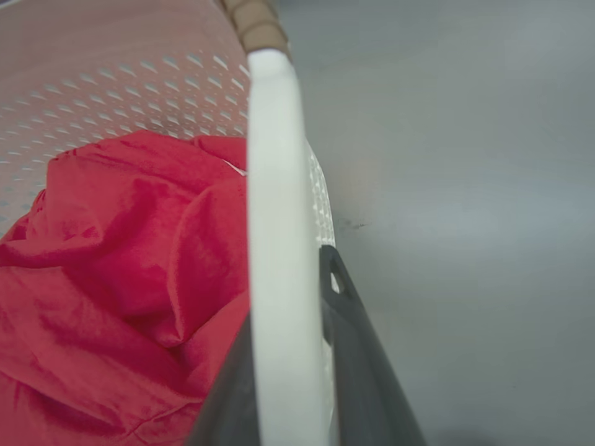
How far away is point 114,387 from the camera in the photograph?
137 millimetres

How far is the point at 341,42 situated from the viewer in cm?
21.5

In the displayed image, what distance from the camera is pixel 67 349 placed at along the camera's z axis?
142 millimetres

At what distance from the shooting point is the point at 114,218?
0.557ft

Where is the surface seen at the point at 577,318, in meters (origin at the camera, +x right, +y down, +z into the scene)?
(0.158, 0.053, 0.154)

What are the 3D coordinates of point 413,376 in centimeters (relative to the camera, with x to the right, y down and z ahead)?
(7.4, 9.8, 18.2)

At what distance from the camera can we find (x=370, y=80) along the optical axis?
0.207 metres

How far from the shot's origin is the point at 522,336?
163mm

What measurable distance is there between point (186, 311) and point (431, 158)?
0.169 meters

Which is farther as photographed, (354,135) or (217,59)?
(354,135)

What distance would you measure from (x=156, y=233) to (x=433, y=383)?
0.188 metres

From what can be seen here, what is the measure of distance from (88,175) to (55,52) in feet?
0.195

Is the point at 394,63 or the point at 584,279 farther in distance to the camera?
the point at 394,63

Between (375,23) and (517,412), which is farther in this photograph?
(375,23)

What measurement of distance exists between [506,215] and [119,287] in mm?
225

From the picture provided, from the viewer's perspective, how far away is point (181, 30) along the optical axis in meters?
0.138

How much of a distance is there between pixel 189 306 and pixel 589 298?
0.219m

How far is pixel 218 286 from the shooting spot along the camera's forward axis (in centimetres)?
16.4

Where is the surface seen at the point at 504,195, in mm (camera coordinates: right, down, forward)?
(124, -17, 174)

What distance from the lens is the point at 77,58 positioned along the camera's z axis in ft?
0.510

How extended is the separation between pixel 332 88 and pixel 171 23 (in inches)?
4.39
